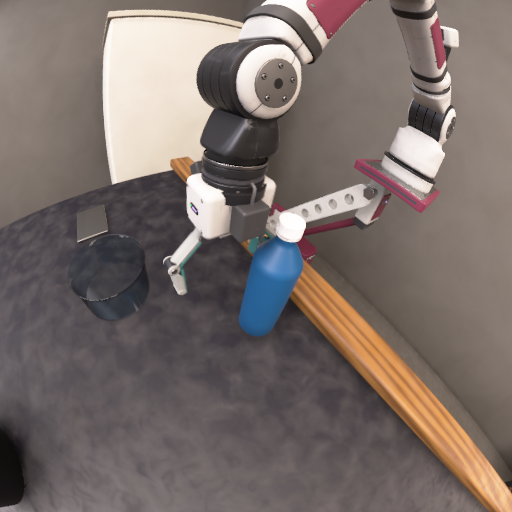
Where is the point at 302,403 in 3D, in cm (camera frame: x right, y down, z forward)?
(7.3, 23.0, 28.3)

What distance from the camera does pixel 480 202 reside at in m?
0.677

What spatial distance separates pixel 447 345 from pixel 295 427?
1.500m

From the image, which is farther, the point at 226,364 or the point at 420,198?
the point at 420,198

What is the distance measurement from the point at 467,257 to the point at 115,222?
5.217 feet

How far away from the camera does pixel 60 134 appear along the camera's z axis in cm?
115.0

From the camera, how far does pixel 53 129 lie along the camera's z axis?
1.071 metres

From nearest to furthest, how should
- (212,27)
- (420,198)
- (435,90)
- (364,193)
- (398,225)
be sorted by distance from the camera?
(435,90)
(420,198)
(364,193)
(212,27)
(398,225)

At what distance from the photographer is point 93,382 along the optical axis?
0.234 metres

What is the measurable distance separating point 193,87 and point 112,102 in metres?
0.377

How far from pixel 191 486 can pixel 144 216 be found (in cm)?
58.9

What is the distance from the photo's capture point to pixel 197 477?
0.178 metres

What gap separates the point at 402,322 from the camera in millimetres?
1292

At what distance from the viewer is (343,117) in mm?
1160

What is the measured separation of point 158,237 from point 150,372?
1.020 ft

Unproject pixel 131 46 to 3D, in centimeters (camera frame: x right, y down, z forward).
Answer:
(-49.2, -82.7, 47.4)

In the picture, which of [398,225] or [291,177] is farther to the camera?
[291,177]

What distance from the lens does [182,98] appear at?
0.789 meters

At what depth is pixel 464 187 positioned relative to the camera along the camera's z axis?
2.402ft

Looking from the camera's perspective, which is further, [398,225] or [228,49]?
[398,225]

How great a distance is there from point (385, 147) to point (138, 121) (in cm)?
132.2

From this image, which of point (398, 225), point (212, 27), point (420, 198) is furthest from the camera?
point (398, 225)

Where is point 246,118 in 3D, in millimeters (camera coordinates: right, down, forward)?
(-7, -103, 142)
